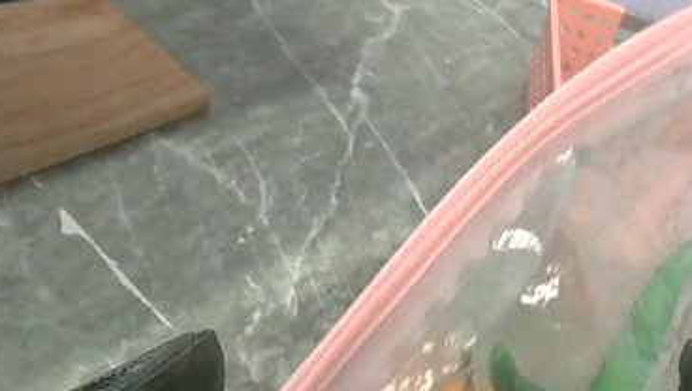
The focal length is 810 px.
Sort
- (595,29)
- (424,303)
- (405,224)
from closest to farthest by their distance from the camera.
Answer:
(424,303), (405,224), (595,29)

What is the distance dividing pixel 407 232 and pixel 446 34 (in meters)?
0.251

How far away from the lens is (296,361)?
17.33 inches

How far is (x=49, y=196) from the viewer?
1.604 ft

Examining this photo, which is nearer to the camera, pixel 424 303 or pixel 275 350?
pixel 424 303

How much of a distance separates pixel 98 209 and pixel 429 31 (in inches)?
13.38

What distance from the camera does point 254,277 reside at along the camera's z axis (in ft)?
1.560

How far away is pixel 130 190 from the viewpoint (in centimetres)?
50.5

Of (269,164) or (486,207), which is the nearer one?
(486,207)

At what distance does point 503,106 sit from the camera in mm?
653

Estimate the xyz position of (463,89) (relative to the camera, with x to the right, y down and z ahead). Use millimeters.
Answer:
(97, -85, 659)

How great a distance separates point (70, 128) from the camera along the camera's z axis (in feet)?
1.691

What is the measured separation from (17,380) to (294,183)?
20.4 cm

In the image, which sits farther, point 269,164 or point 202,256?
point 269,164

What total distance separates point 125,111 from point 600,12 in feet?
1.205

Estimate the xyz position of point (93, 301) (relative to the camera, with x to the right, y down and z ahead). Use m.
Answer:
(-0.128, 0.056, 0.443)

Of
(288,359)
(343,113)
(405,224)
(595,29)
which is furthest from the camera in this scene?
(595,29)

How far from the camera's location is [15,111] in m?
0.515

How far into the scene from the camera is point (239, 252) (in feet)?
1.595

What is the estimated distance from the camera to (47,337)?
1.388ft

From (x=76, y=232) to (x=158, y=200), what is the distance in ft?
0.167

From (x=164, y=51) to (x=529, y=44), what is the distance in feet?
1.075

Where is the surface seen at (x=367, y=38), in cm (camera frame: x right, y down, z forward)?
(2.0, -12.7, 67.9)
